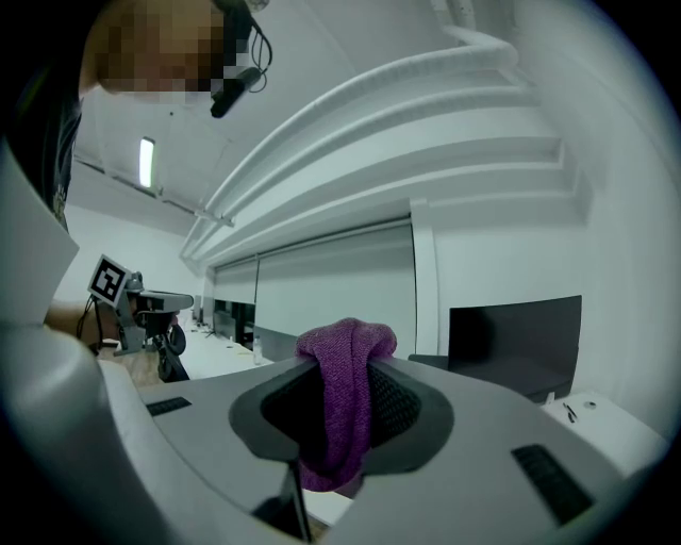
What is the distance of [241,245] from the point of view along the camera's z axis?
178.5cm

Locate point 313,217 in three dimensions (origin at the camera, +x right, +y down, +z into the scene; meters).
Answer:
(-0.226, -0.413, 1.169)

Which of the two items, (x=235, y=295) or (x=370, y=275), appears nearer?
(x=370, y=275)

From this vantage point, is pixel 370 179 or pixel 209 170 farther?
pixel 209 170

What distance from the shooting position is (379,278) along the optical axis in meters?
1.06

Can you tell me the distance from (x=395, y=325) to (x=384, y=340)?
949 mm

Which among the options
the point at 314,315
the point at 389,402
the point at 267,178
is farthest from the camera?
the point at 314,315

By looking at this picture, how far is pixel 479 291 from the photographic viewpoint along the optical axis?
0.60 m

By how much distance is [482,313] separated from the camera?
0.40m

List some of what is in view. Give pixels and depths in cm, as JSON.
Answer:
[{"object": "purple cloth", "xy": [344, 405], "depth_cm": 7.9}]

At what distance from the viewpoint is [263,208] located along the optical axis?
1.40 meters

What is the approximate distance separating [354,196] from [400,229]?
0.38 metres

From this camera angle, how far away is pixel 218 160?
1849mm

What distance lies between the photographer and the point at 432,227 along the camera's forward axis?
0.75 m

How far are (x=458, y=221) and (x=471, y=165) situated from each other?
0.39 m

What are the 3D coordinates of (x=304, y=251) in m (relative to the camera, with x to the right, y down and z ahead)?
(-0.356, -0.190, 1.458)

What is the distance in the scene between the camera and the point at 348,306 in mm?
1142

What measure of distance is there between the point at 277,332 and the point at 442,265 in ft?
3.70
